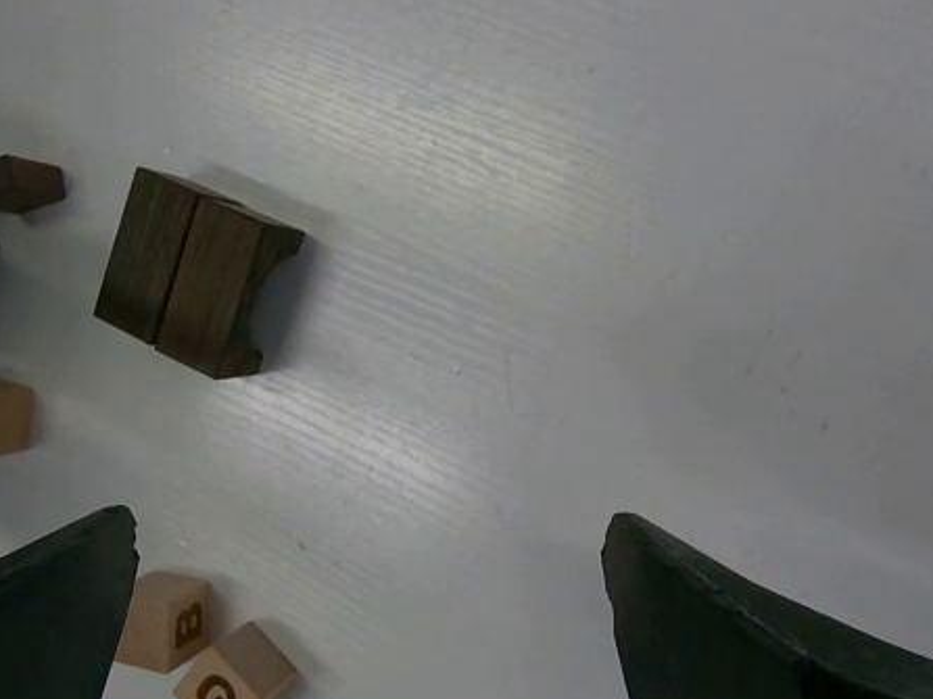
Find: distance between gripper tips and the big dark block at x=195, y=270.
Approximately 6.9 inches.

